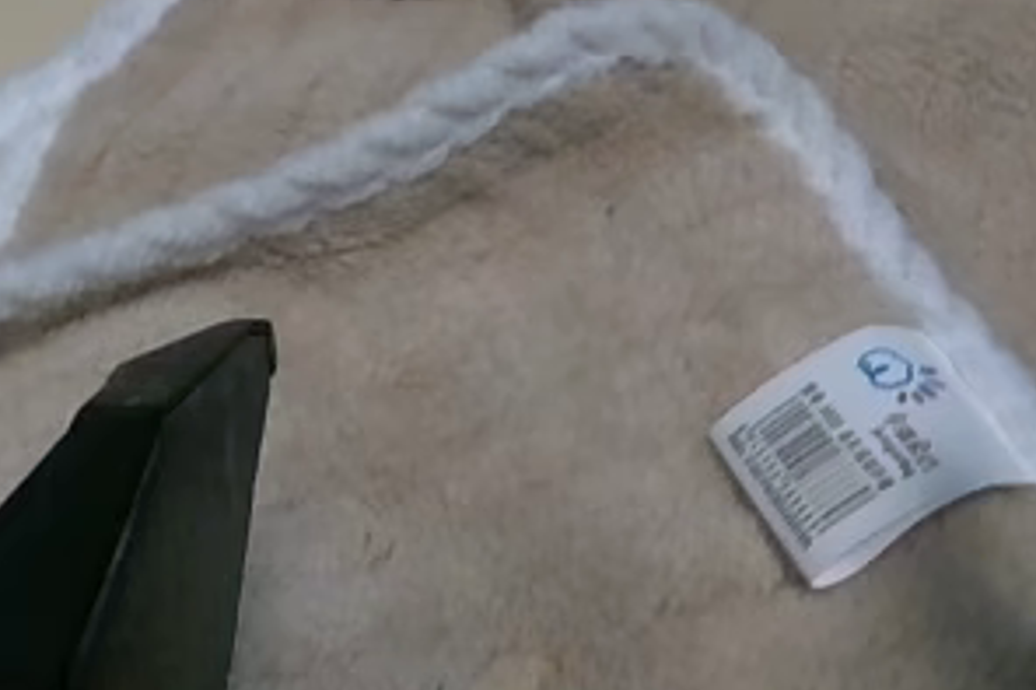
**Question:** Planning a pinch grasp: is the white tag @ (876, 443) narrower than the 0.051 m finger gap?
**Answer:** Yes

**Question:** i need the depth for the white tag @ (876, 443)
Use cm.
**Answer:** Roughly 15.8 cm from the viewpoint.

